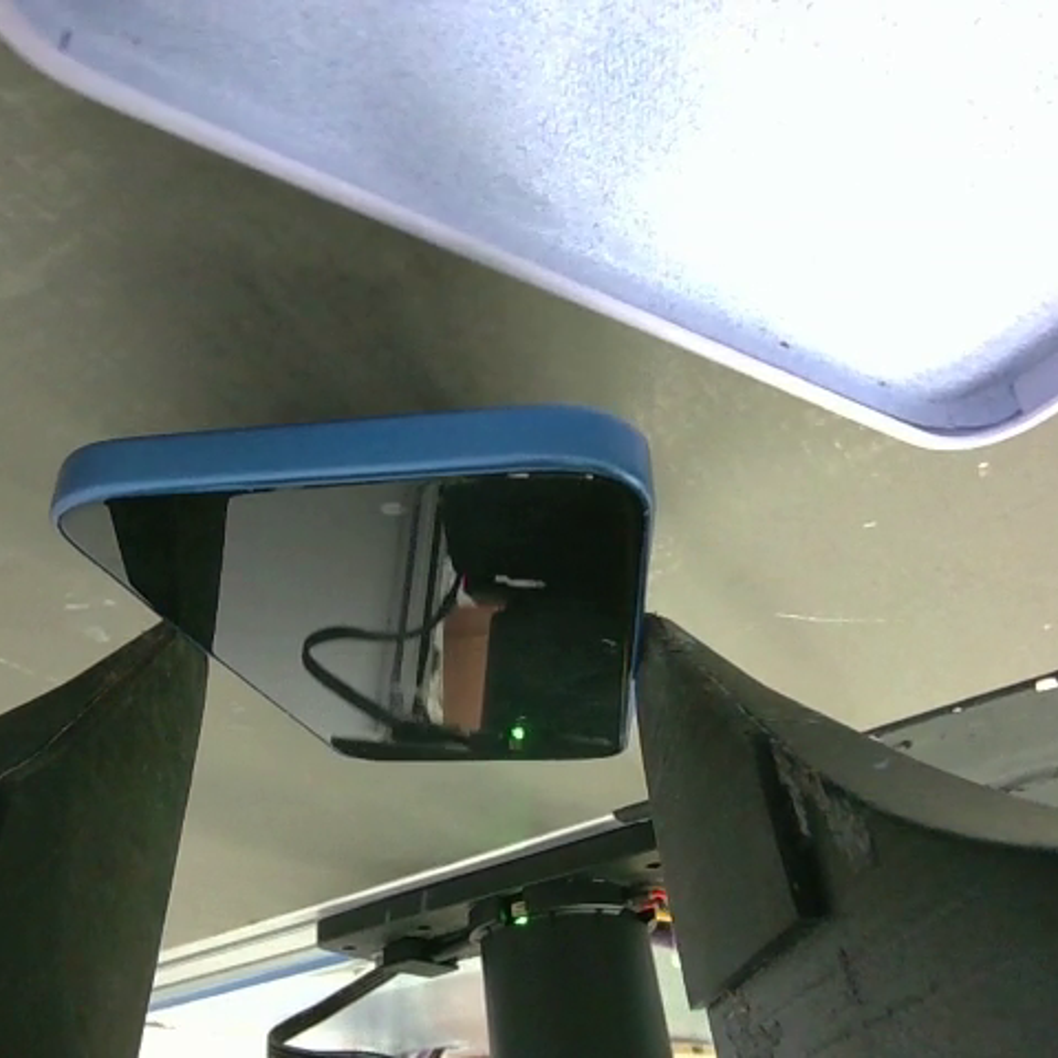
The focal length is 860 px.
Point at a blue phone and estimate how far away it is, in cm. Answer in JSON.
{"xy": [424, 583], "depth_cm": 12.0}
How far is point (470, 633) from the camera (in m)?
0.132
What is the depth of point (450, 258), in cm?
11.4
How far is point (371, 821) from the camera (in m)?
0.276
